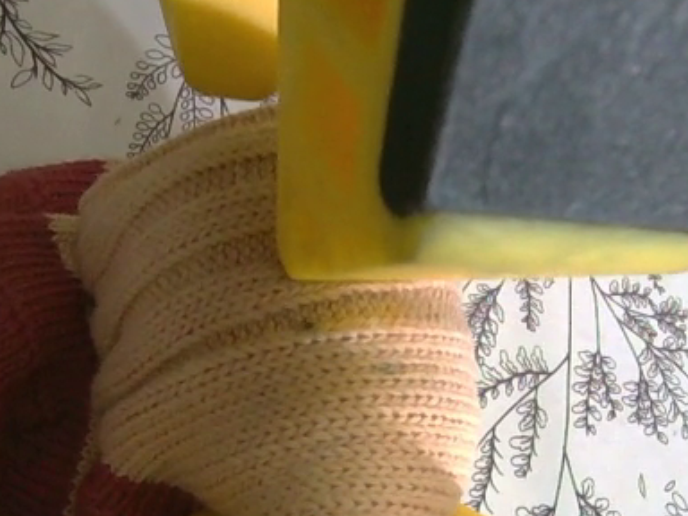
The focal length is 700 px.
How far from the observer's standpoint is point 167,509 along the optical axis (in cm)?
8.3

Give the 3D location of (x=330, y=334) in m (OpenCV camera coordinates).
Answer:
(-0.001, 0.008, 0.071)

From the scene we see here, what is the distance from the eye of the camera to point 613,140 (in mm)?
43

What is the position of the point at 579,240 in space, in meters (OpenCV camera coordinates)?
(0.017, -0.001, 0.050)

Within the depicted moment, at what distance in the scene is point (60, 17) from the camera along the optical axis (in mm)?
132

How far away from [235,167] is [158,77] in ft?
0.224

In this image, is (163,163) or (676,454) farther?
(676,454)

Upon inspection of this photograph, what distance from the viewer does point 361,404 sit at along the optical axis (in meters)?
0.069

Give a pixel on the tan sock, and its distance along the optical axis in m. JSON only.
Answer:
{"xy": [280, 378], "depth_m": 0.070}

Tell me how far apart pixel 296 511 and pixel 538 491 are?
0.091 m

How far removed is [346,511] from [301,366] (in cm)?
1.5

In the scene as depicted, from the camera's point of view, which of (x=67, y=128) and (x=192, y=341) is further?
(x=67, y=128)

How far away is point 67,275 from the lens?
0.098 meters

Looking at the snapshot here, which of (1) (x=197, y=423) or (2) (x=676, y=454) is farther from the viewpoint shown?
(2) (x=676, y=454)

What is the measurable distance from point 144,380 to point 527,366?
96 mm

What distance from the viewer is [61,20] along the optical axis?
13.2 cm

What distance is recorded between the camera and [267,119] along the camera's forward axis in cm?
7.8

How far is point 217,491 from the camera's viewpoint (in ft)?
0.231
